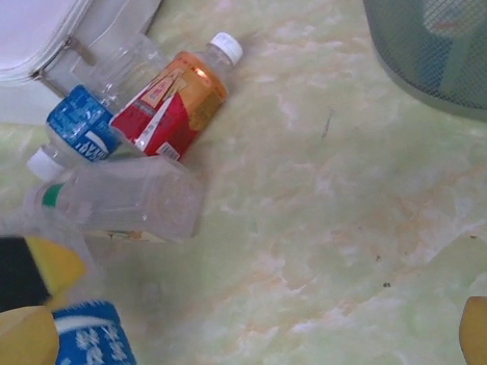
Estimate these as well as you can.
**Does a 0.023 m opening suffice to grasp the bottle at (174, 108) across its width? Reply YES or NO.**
NO

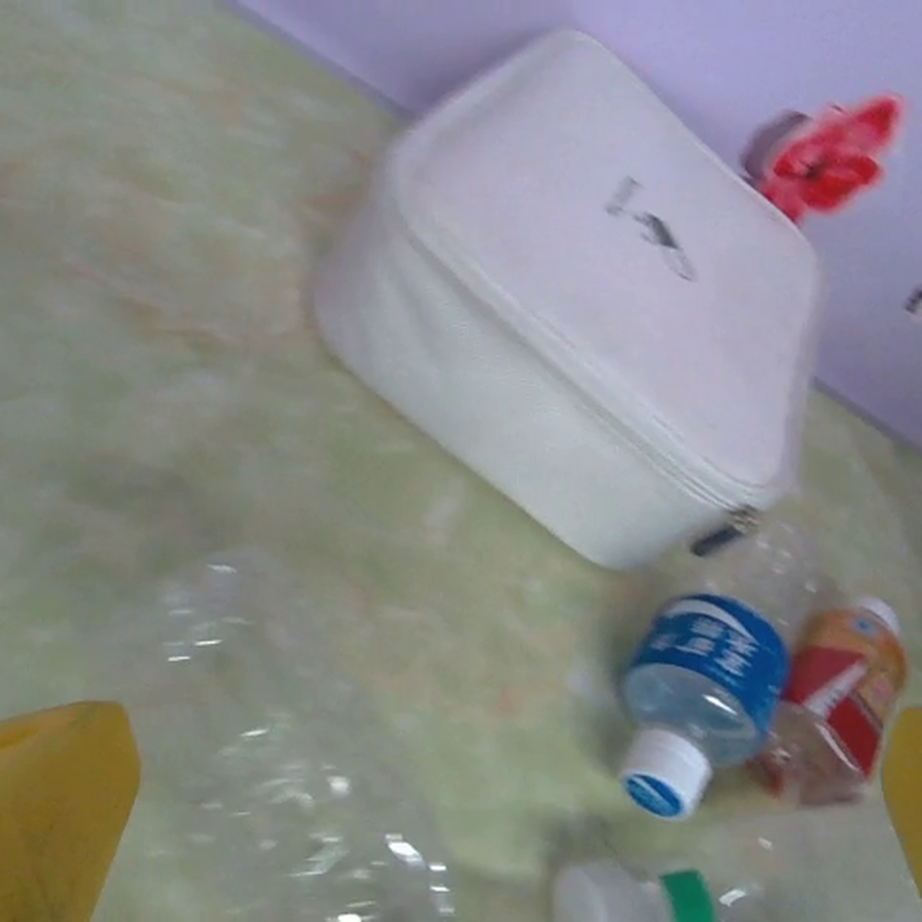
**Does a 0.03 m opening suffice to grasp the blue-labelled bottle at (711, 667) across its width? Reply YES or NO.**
NO

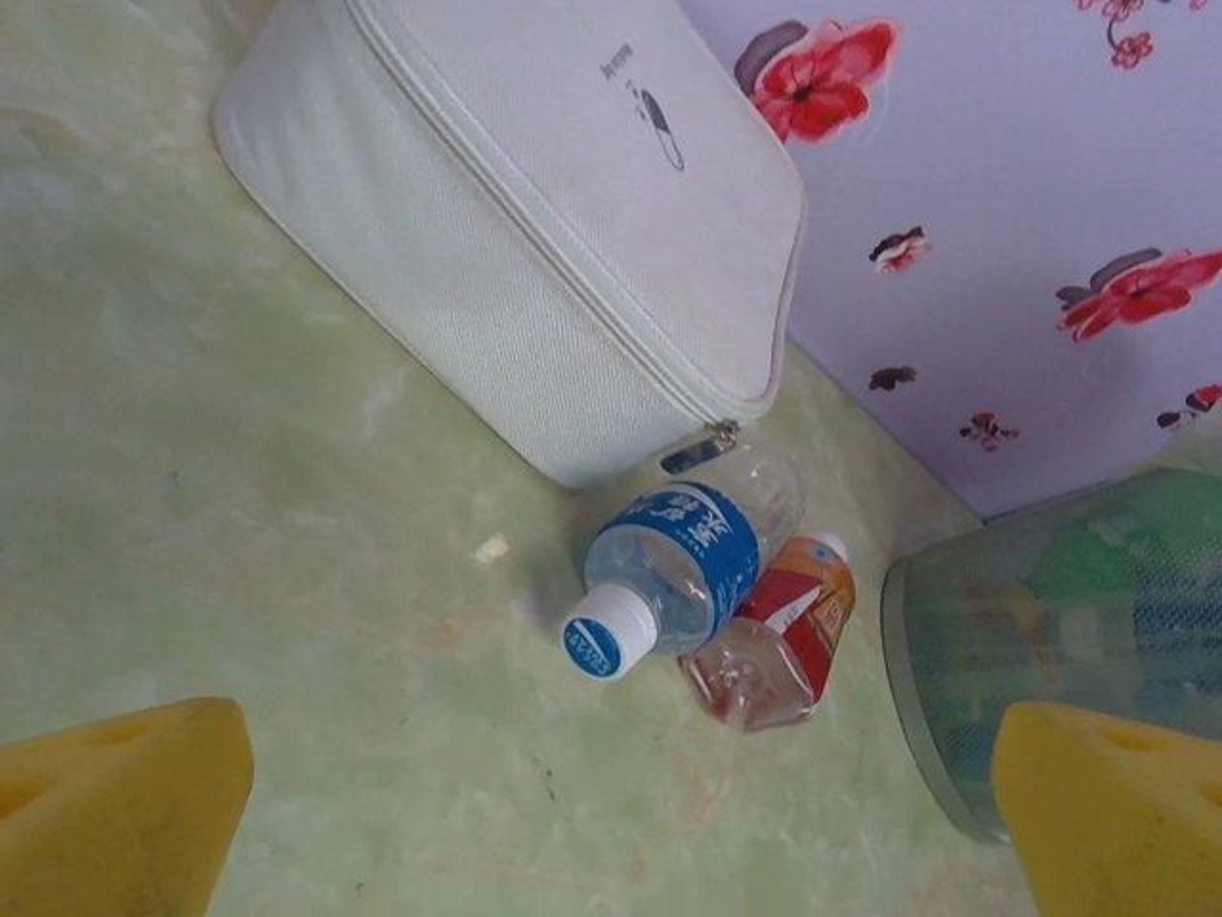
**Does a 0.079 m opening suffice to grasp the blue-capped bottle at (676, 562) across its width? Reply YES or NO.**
YES

